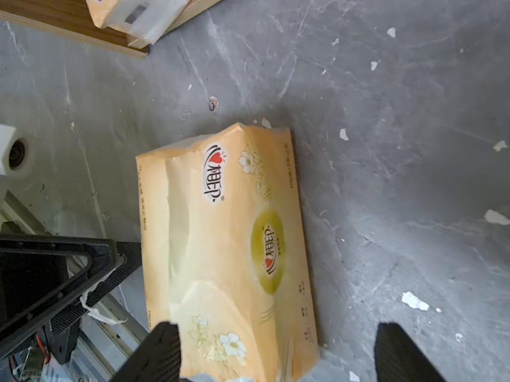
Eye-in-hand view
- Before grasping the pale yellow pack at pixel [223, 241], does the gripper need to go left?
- yep
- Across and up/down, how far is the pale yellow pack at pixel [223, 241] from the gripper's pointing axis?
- left 25mm, down 26mm
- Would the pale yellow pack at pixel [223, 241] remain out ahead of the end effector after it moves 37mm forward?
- yep
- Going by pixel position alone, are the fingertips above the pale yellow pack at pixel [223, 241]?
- nope
